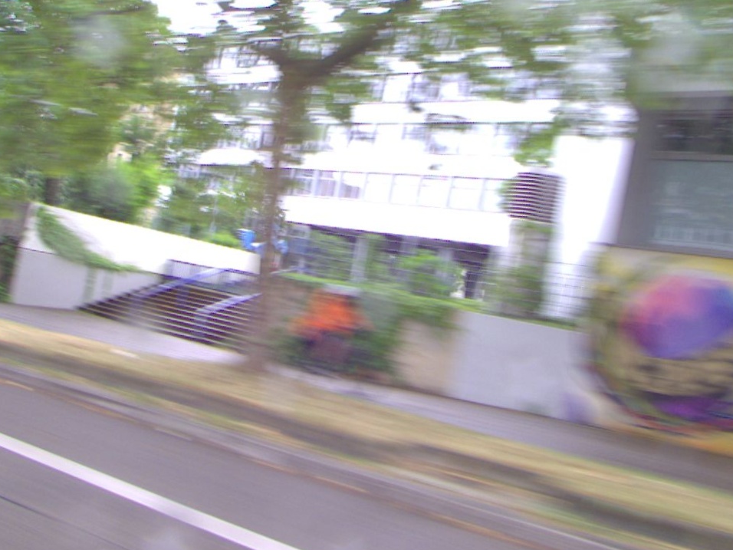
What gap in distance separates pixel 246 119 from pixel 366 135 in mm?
2999

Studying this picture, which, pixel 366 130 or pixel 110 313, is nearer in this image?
pixel 366 130

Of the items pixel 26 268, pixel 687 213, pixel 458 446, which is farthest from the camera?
pixel 26 268

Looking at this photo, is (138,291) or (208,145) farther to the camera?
(138,291)

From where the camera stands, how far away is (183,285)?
27.7 metres

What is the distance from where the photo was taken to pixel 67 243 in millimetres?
25691

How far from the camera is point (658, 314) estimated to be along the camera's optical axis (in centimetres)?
1299

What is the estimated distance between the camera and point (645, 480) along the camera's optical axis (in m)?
7.33

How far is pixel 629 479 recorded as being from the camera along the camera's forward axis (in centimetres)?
722

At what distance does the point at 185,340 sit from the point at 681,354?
13492 millimetres

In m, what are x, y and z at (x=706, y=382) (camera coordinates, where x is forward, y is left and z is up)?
(12.39, -5.43, -1.67)

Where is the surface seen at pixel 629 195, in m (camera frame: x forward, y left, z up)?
(13.65, -4.62, 1.33)

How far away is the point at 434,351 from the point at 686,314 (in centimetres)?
506

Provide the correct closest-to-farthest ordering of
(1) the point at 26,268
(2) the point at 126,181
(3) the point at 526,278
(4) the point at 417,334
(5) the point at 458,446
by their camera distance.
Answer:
(5) the point at 458,446 → (4) the point at 417,334 → (3) the point at 526,278 → (1) the point at 26,268 → (2) the point at 126,181

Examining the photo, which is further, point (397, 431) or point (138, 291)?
point (138, 291)

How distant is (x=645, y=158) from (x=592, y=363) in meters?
3.58

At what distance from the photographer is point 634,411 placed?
13.0 metres

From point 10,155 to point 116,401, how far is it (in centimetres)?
493

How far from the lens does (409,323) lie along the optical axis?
16.4 metres

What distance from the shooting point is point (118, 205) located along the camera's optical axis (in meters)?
27.6

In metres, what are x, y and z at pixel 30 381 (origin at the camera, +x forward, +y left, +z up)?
(8.94, 4.08, -1.24)

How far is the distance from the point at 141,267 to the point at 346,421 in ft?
71.7

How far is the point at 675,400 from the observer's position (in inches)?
496
